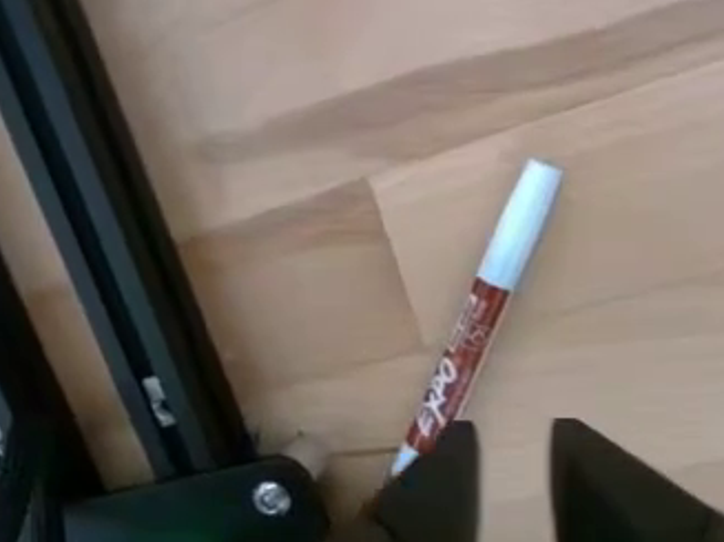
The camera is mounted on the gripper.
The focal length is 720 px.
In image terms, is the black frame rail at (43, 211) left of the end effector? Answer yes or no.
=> Yes
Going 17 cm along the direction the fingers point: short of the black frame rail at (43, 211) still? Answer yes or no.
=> No
